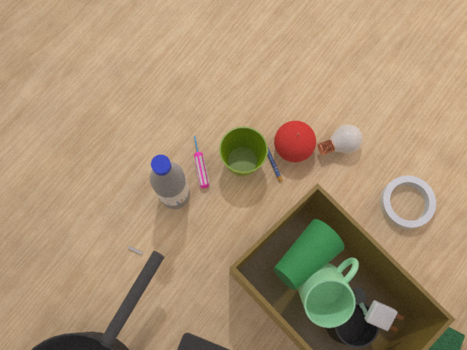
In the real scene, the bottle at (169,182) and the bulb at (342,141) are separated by 14.0 in, point to point.
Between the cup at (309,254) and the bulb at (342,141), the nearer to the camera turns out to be the cup.
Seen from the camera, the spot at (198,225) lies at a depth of 40.1 in.
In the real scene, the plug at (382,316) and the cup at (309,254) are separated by 6.3 in, point to point.
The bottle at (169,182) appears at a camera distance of 33.9 in.
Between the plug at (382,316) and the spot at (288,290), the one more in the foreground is the plug at (382,316).
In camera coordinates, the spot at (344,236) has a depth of 37.4 in.
